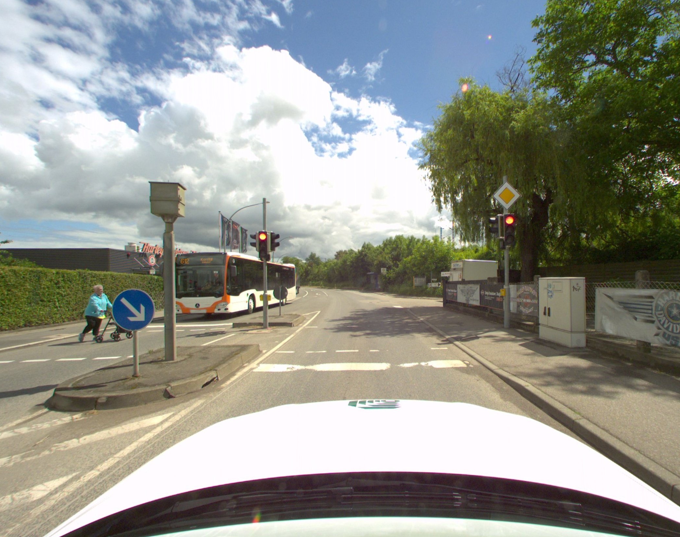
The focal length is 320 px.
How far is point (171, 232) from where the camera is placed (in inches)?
231

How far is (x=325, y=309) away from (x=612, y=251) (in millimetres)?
17080

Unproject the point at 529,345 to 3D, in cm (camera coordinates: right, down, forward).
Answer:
(397, 158, 620)

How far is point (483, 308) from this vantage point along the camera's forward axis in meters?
11.6

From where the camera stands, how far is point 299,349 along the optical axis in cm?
715

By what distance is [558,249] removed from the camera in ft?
66.3

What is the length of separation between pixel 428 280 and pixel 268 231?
1077 inches

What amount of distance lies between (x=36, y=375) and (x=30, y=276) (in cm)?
772

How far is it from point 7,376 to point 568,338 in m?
10.3

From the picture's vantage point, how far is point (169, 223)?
231 inches

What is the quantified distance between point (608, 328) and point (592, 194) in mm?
11578

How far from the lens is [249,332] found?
9.95 m

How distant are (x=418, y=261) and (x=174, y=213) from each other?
32085 mm

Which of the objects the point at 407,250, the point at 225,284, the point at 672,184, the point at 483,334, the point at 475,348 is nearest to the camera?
the point at 475,348

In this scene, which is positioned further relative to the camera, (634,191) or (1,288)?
(634,191)

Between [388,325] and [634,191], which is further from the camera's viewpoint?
[634,191]

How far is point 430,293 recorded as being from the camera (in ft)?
107

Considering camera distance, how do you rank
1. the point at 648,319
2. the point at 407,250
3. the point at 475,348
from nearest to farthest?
the point at 648,319 < the point at 475,348 < the point at 407,250

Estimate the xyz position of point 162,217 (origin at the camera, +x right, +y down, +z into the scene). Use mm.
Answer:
(-2998, -846, 5789)

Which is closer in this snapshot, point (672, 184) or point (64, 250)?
point (672, 184)

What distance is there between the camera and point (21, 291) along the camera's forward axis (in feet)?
37.5

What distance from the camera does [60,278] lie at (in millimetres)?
12800

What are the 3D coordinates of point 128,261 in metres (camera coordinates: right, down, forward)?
(-17.69, -0.51, 28.73)
